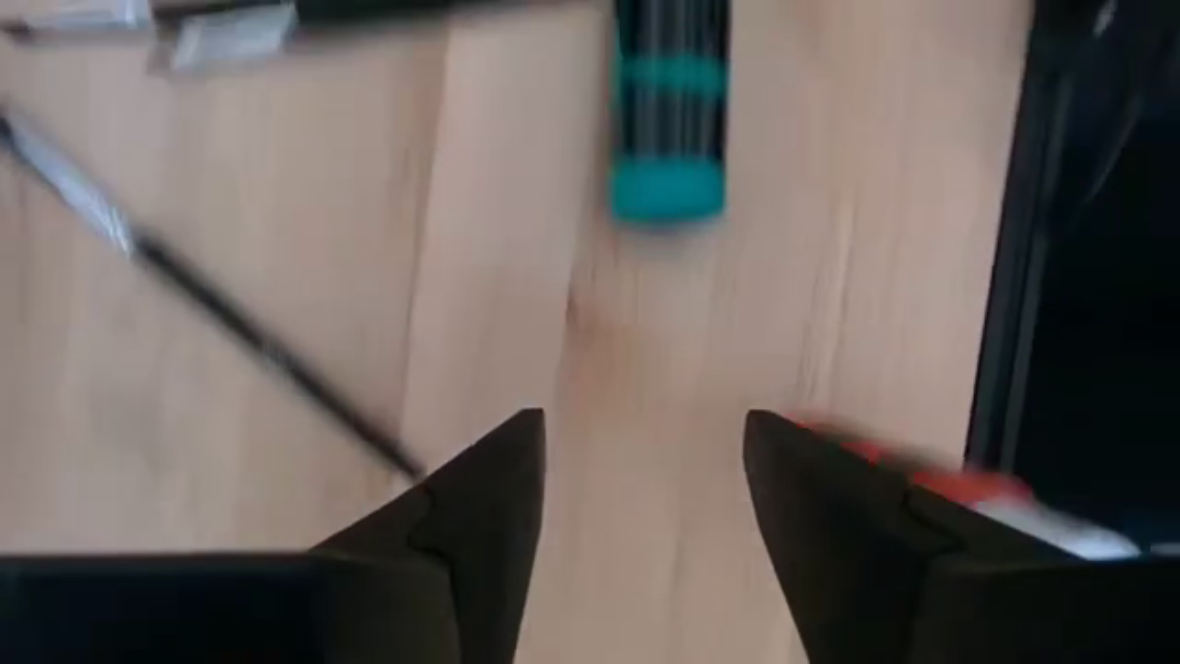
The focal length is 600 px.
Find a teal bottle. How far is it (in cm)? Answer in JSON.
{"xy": [670, 94], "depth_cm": 15.9}
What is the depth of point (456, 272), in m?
0.18
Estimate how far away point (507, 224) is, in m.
0.18
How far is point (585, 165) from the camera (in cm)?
18.8
